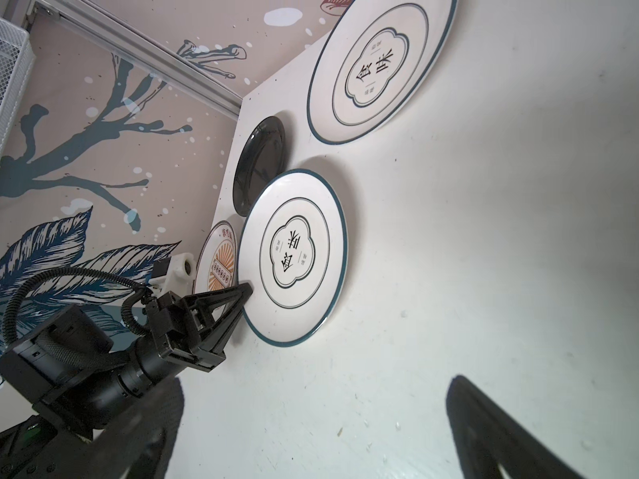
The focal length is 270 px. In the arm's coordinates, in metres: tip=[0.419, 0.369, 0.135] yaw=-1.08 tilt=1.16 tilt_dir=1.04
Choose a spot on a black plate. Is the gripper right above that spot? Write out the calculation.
Black plate: at (262, 158)
Where the gripper would land: (457, 379)
Gap right in the image ~ -0.224 m
Gap up in the image ~ 0.285 m
Image right, in the arm's axes = (cos(yaw), sin(yaw)) = (cos(-1.08), sin(-1.08)) = (0.471, -0.882)
Image up, in the arm's axes = (-sin(yaw), cos(yaw)) = (0.882, 0.471)
Move = gap right * image right + gap up * image up = -0.224 * (0.471, -0.882) + 0.285 * (0.882, 0.471) = (0.146, 0.332) m
New position = tip + move = (0.419, 0.369) + (0.146, 0.332) = (0.565, 0.701) m
Distance to move = sqrt(0.146**2 + 0.332**2) = 0.363 m
Lined up (within 0.02 m)? 0.363 >= 0.02, so no
